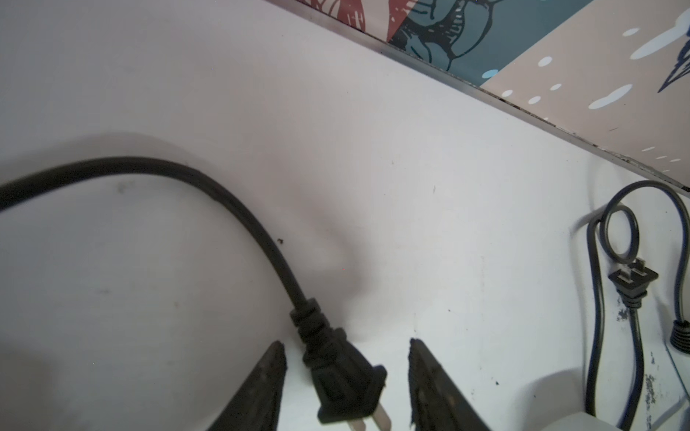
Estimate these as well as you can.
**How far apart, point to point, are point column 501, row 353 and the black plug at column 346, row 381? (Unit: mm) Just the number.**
122

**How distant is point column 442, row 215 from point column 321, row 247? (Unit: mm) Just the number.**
75

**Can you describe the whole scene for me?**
A black power cord with a plug on its end lies across a white surface, with the plug near the tips of a dark gripper. Another dark cord with a two-prong plug is looped on the right side. A colorful illustrated panel runs along the top right edge.

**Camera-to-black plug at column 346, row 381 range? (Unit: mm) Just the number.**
88

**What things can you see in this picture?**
I can see dark cords with plugs, two dark gripper tips, a white surface, a colorful illustrated panel and part of a pale object at the bottom edge.

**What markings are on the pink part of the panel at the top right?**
It has white spots and oval dashes, plus some dark line drawing near the right edge.

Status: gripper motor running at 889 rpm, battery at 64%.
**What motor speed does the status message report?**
The gripper motor is reported to be running at 889 rpm.

